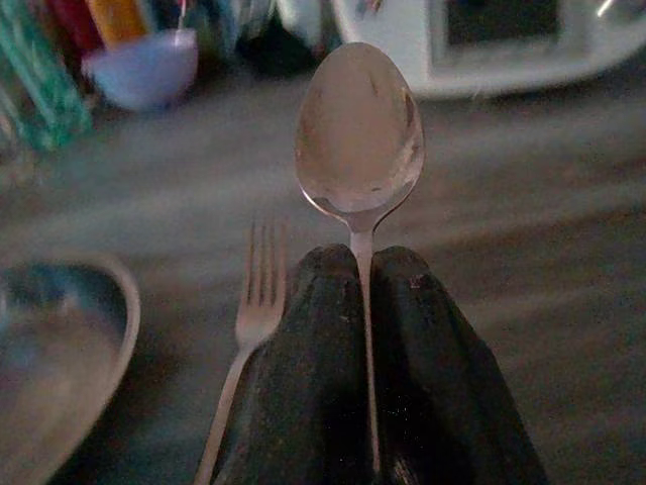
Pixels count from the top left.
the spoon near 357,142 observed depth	12.0 centimeters
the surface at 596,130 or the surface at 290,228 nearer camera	The surface at 290,228
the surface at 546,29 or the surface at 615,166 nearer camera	The surface at 615,166
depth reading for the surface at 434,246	20.8 centimeters
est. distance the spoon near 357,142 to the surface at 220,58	52.5 centimeters
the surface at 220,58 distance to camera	57.0 centimeters
